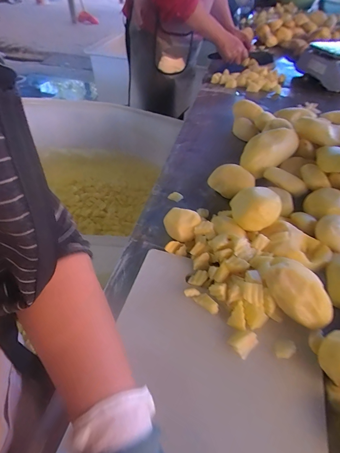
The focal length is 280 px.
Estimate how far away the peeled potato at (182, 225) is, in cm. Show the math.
Endpoints: (163, 218), (194, 232)
Actual size ≈ 5.6 cm
Apparent size = √((194 − 163)² + (232 − 218)²) = 34 px
Depth = focal length × actual size / apparent size = 280 × 5.6 / 34 = 46.1 cm
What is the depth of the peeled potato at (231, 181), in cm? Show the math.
Endpoints: (220, 165), (248, 187)
Actual size ≈ 7.1 cm
Apparent size = √((248 − 220)² + (187 − 165)²) = 36 px
Depth = focal length × actual size / apparent size = 280 × 7.1 / 36 = 55.2 cm
